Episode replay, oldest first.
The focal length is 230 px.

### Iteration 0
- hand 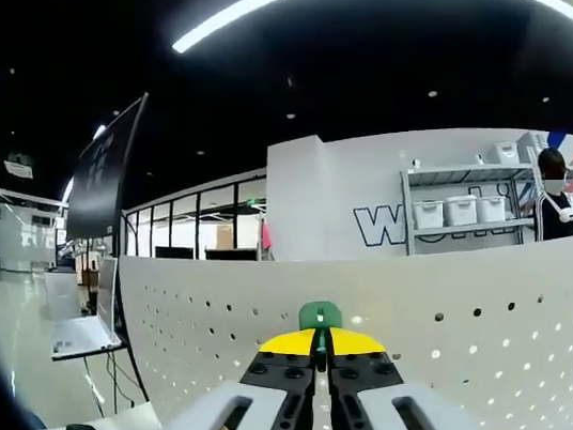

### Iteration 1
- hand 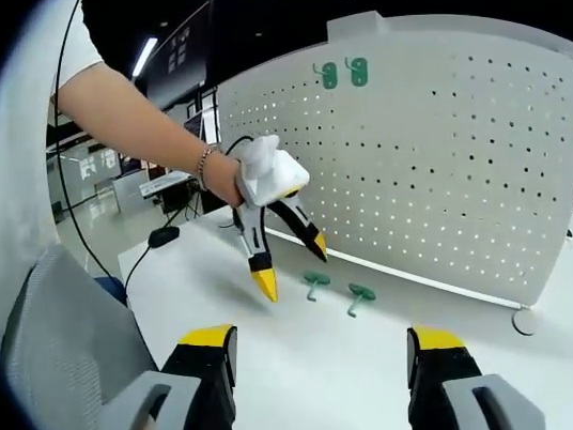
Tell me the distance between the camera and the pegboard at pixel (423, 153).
Roughly 24.4 cm.
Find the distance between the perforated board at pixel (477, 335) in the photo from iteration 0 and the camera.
Roughly 8.5 cm from the viewpoint.
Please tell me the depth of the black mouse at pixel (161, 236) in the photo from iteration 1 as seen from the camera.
Roughly 54.0 cm from the viewpoint.
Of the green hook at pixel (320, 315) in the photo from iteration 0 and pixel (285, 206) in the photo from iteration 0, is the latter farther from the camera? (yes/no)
yes
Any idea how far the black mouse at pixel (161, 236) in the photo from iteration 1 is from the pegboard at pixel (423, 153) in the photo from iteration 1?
approx 60.5 cm
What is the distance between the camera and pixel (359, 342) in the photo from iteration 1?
Roughly 22.9 cm.
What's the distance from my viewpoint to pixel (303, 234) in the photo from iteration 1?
Maybe 34.8 cm.
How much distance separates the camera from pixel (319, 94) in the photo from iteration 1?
Roughly 32.3 cm from the viewpoint.
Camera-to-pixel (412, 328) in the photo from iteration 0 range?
About 10.7 cm from the camera.
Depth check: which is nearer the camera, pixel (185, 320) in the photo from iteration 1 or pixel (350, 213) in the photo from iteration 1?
That would be pixel (185, 320) in the photo from iteration 1.
